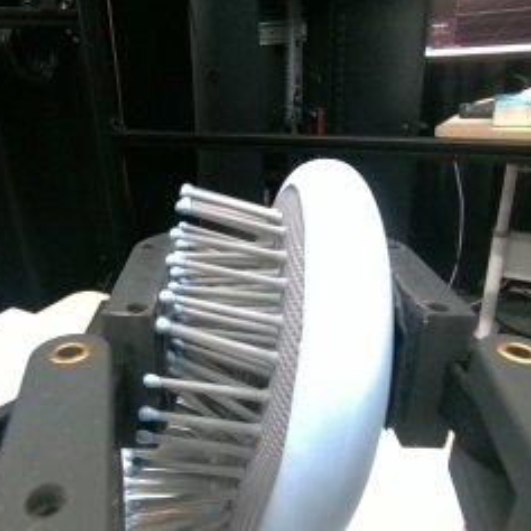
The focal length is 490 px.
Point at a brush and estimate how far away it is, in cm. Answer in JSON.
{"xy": [317, 343], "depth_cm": 7.3}
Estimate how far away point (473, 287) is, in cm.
153.5
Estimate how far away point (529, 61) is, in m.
1.350
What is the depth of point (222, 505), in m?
0.083
